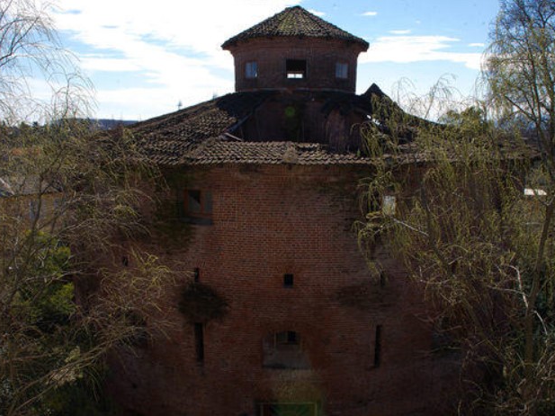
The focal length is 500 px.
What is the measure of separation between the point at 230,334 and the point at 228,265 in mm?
1637

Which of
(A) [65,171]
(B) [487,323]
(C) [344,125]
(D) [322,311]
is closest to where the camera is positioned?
(A) [65,171]

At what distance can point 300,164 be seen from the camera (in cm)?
1005

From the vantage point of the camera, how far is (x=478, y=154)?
7.38 meters

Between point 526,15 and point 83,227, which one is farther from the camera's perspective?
point 526,15

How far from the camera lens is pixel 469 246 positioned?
752 cm

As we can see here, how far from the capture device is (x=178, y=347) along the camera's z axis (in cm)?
1173

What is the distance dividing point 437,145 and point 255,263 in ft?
15.6

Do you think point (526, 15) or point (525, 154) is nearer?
point (525, 154)

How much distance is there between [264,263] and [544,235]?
5731 millimetres

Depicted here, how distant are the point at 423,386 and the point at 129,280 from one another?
7631 mm

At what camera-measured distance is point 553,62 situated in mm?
6498

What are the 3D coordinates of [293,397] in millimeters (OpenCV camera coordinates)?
(374, 4360, 11385)

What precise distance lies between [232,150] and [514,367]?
6.68 m

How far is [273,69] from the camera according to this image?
51.2 ft

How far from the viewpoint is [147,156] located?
10.7 meters

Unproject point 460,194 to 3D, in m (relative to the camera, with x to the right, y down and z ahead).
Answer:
(2.96, -0.22, 7.95)

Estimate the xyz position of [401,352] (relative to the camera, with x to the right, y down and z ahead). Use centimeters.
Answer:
(295, 344, 1169)

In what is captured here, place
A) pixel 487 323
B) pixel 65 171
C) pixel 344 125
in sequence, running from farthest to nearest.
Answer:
1. pixel 344 125
2. pixel 487 323
3. pixel 65 171

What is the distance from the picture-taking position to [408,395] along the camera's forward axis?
12.0 meters

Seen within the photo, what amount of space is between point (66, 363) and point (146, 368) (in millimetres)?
3393

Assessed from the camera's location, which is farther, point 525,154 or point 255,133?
point 255,133

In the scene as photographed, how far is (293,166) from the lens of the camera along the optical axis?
1019 cm
